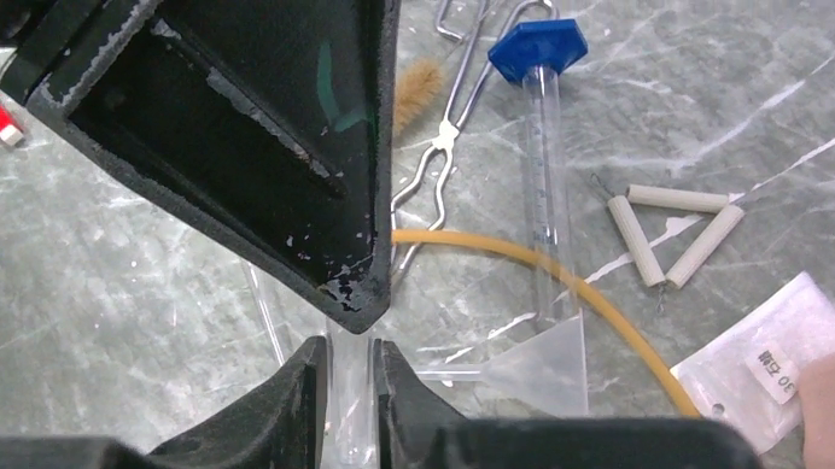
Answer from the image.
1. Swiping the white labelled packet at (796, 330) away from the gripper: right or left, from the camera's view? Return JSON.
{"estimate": "right"}
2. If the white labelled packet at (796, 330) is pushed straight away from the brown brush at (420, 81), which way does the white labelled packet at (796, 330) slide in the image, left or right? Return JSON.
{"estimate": "right"}
